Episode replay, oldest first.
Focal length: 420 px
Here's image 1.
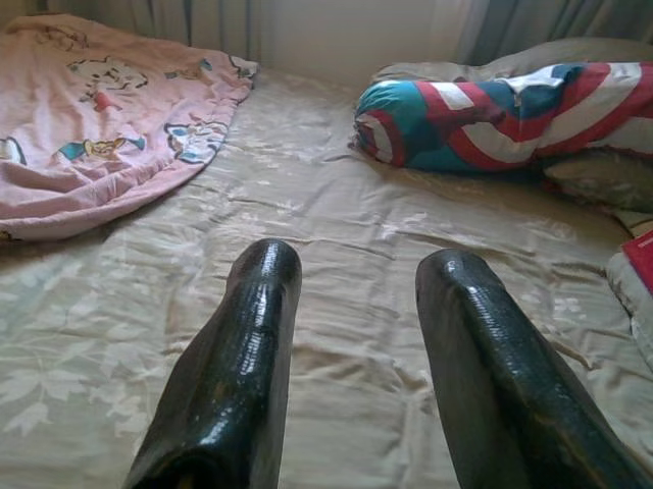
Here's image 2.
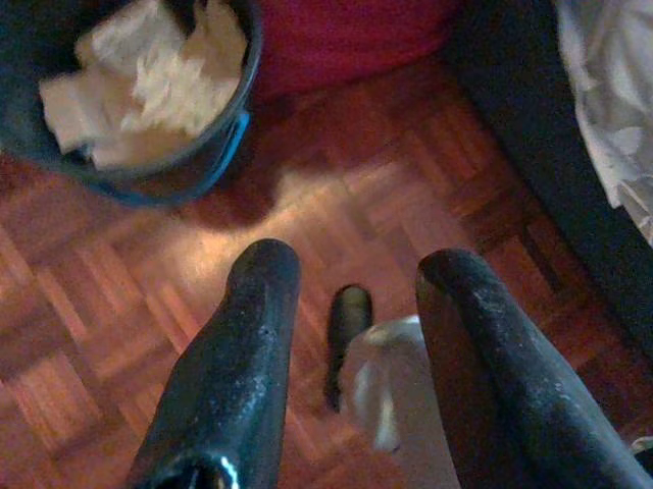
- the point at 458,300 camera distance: 77mm.
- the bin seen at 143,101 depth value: 514mm.
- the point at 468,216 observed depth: 678mm.
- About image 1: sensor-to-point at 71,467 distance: 335mm.
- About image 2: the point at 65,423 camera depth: 635mm.
